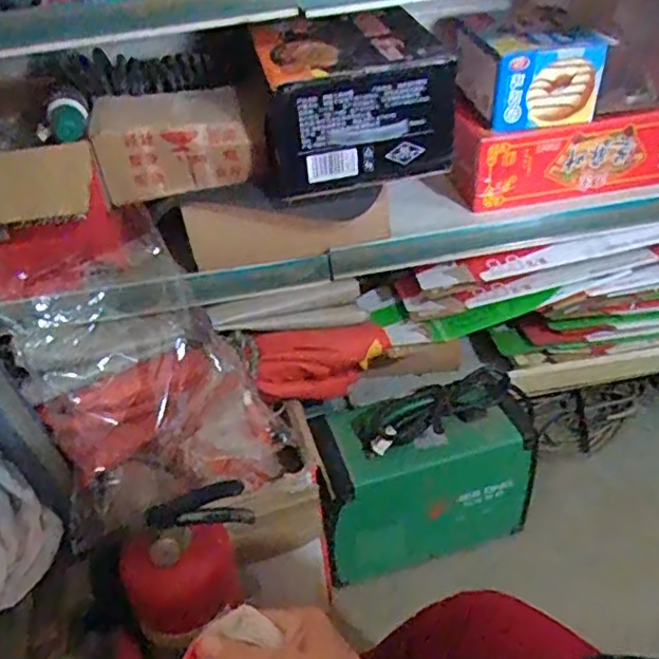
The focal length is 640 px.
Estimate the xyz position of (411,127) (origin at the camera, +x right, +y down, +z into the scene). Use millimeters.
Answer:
(108, -268, 846)

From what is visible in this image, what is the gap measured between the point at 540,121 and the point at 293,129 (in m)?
0.435

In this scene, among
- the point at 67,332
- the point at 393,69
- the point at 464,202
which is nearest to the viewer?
the point at 393,69

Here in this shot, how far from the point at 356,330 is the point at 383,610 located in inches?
18.19

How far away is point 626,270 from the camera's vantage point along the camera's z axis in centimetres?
106.9

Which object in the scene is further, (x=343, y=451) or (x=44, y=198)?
(x=343, y=451)

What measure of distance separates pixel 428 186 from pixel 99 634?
817 mm

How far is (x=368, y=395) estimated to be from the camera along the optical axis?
45.38 inches

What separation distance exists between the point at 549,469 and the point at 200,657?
1008mm

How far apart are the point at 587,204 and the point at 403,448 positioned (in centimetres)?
50.4

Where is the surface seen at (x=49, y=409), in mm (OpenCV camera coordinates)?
(-383, 109, 872)

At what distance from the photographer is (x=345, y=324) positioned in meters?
1.031

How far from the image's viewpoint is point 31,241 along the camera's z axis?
0.919m

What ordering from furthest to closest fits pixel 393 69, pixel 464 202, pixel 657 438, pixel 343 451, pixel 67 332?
pixel 657 438, pixel 464 202, pixel 343 451, pixel 67 332, pixel 393 69

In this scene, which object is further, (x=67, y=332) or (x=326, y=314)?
(x=326, y=314)

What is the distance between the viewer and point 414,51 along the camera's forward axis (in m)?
0.840

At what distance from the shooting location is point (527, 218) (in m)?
1.034

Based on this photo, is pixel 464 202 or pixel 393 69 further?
pixel 464 202

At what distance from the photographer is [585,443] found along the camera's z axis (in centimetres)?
128.4

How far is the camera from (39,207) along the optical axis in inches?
33.54

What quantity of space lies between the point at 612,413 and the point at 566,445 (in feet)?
0.411

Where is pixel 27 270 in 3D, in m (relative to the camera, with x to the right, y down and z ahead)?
(-0.433, -0.084, 0.917)

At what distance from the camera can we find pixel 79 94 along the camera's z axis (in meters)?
0.957
